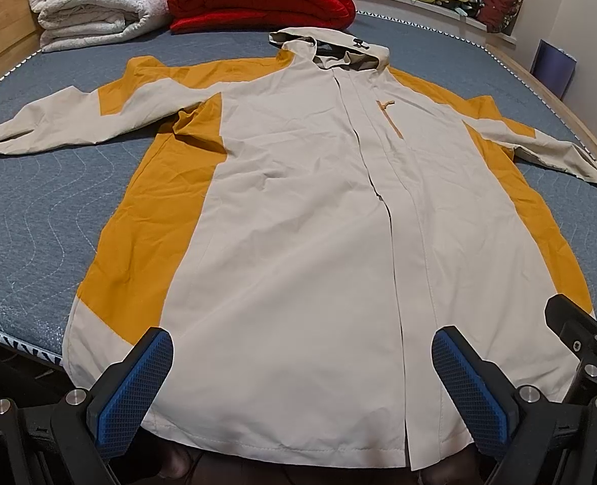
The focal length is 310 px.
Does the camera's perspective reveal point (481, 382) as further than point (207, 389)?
No

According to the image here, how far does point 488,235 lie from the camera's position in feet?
1.108

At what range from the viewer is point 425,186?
375mm

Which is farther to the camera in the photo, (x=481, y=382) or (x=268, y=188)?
(x=268, y=188)

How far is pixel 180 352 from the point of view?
0.750 feet

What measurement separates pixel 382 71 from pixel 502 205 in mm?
399

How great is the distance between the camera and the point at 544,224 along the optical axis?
0.357 meters

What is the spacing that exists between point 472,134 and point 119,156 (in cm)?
60.6

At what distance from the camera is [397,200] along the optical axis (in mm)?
350

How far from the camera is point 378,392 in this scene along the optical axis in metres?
0.226

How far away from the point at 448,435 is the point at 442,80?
0.826 m

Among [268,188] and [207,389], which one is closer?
[207,389]

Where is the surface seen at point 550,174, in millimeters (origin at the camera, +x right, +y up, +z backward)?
(539, 143, -490)

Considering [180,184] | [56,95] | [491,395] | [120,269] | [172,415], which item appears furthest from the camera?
[56,95]

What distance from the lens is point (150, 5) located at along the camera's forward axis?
64.5 centimetres

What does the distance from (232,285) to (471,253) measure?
264 mm

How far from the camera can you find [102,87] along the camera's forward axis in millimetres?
489

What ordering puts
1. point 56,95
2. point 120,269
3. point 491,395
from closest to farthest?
point 491,395
point 120,269
point 56,95

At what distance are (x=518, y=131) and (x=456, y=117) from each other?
0.640 ft

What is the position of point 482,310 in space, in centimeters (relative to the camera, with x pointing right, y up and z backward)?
(19.0, -7.2, -27.5)

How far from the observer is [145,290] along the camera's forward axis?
0.258m

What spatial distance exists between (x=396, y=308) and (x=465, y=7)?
67.07 inches

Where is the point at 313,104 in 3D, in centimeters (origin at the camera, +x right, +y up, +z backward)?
(2.5, 23.0, -48.3)
